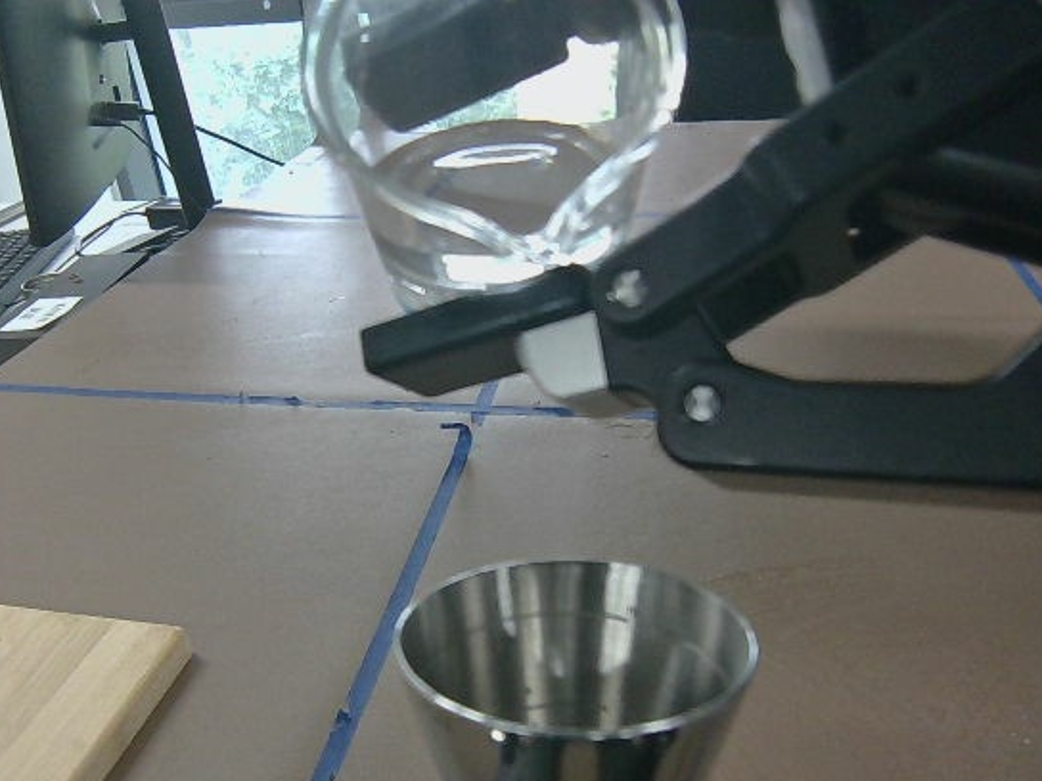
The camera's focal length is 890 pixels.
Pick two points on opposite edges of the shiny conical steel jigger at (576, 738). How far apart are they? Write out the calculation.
Real size ≈ 5.0 cm
Opposite edges: (430, 738), (723, 738)
Size in pixels = 723 - 430 = 293 px
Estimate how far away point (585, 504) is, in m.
0.500
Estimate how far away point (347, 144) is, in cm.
13.0
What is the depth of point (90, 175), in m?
0.961
